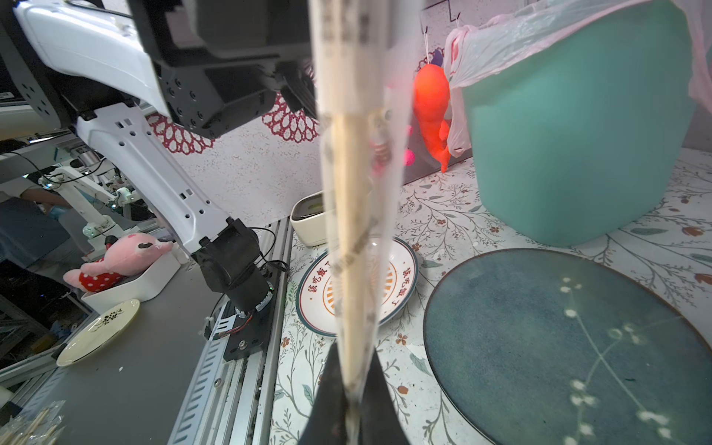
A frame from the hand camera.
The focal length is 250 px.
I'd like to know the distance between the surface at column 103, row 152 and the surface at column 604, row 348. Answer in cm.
57.1 centimeters.
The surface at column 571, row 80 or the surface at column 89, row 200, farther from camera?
The surface at column 89, row 200.
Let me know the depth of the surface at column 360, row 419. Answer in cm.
6.6 centimeters.
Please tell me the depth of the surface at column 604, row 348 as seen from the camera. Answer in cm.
22.5 centimeters.
